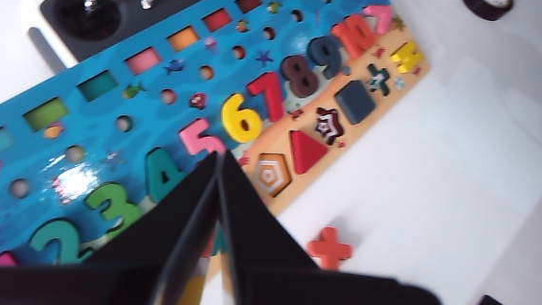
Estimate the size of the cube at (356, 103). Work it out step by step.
Actual size ~ 3.4 cm
Opposite edges: (344, 86), (366, 117)
Apparent size = sqrt((366 - 344)**2 + (117 - 86)**2) = 38 px
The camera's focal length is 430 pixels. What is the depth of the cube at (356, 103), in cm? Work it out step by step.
Distance from the camera = focal length * actual size / apparent size = 430 * 3.4 / 38 = 38.5 cm
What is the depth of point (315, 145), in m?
0.347
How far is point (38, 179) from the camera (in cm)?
25.9
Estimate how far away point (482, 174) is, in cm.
40.7
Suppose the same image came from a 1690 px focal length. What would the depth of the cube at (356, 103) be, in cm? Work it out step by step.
Distance from the camera = focal length * actual size / apparent size = 1690 * 3.4 / 38 = 151.2 cm
